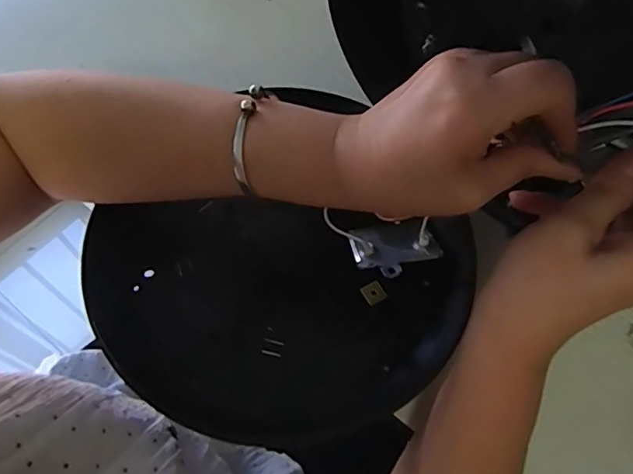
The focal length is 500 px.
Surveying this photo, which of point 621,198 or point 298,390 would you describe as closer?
point 621,198

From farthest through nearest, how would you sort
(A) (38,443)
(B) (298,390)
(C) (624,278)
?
(B) (298,390) > (A) (38,443) > (C) (624,278)

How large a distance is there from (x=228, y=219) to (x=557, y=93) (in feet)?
0.808

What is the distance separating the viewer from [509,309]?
0.236 meters

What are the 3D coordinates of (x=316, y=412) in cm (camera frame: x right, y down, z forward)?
(0.0, 10.7, 30.7)

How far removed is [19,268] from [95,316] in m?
1.213

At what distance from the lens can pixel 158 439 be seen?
30.1cm

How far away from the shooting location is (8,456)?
0.225m

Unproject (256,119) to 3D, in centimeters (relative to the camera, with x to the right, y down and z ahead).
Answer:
(-3.1, -6.1, 26.0)

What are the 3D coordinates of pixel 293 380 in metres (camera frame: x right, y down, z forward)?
(-0.015, 0.093, 0.326)

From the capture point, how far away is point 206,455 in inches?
15.03

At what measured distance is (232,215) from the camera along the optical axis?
383mm

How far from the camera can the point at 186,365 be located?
32.8cm

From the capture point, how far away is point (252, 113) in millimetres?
262

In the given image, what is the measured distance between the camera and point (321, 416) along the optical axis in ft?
1.004

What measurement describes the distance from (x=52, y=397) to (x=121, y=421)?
0.136 feet

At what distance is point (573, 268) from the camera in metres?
0.223

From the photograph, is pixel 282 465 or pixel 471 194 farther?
pixel 282 465

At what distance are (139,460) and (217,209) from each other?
18.0cm

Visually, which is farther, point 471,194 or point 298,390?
point 298,390

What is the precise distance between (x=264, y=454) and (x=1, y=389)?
1.078 feet

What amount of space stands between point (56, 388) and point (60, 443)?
0.130 feet

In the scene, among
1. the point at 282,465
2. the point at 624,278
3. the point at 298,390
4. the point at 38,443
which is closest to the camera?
the point at 624,278
